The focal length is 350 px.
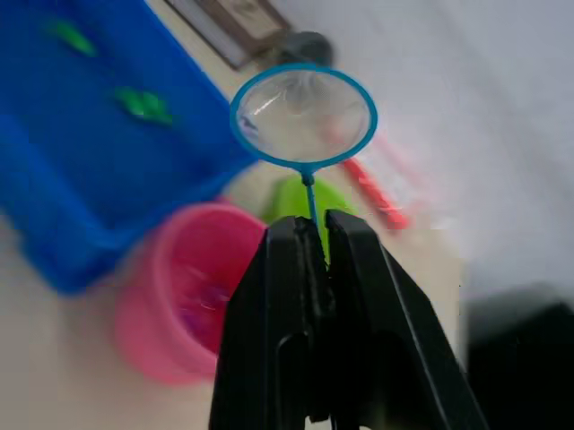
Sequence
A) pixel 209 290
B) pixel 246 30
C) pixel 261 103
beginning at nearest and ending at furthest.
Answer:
pixel 261 103
pixel 209 290
pixel 246 30

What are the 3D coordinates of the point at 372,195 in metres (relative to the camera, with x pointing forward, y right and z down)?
(0.593, 0.144, -0.028)

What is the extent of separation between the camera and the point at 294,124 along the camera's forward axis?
0.605ft

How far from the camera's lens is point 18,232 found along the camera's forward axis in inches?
9.39

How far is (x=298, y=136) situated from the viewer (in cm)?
18.0

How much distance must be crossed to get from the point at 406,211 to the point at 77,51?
54.4cm

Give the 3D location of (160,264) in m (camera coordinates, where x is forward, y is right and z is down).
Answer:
(0.201, -0.073, 0.030)

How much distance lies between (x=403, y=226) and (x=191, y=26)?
1.529ft

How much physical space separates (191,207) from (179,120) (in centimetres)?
17.5

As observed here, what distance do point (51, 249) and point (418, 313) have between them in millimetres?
246

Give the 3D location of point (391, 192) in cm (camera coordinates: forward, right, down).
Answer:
(64.4, 19.1, -3.7)

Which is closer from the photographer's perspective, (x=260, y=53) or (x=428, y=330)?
(x=428, y=330)

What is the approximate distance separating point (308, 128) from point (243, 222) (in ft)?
0.32

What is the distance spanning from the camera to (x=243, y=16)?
1.883 feet

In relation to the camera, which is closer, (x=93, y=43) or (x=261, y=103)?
(x=261, y=103)

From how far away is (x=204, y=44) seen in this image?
20.21 inches

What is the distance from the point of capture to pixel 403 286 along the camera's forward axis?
65mm

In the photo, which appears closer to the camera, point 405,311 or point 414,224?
point 405,311

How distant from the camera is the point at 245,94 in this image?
7.19 inches

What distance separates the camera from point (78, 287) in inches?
9.35

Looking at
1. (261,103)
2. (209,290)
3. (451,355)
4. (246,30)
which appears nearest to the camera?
(451,355)

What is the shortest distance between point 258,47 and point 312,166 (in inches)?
18.44

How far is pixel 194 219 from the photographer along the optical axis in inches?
9.15
